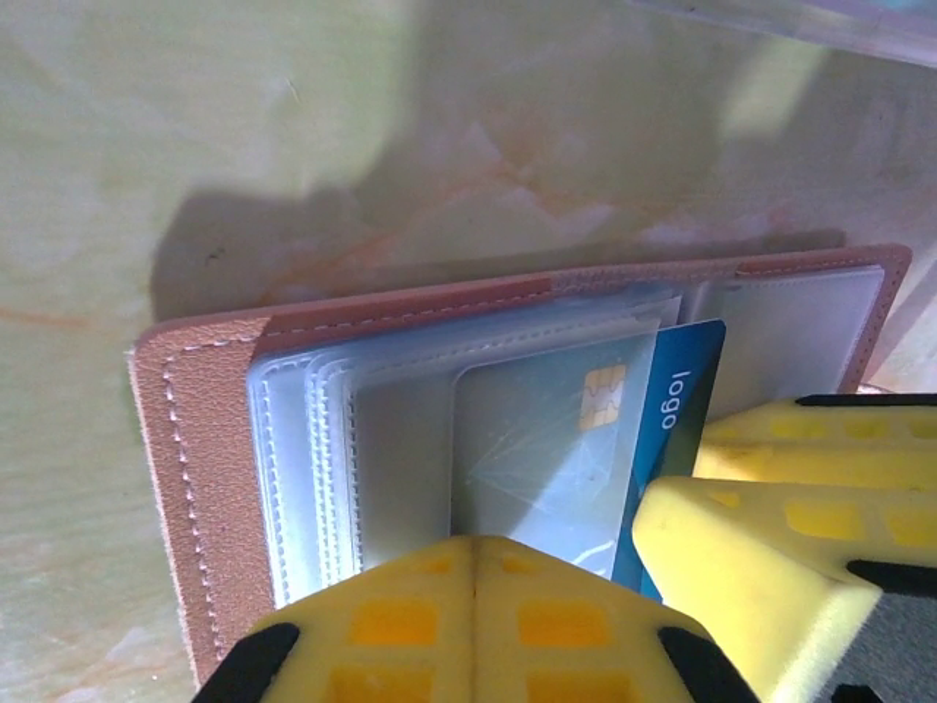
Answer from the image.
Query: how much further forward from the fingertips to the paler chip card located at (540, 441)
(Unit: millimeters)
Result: 5 mm
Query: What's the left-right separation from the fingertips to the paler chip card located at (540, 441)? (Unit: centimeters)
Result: right 1 cm
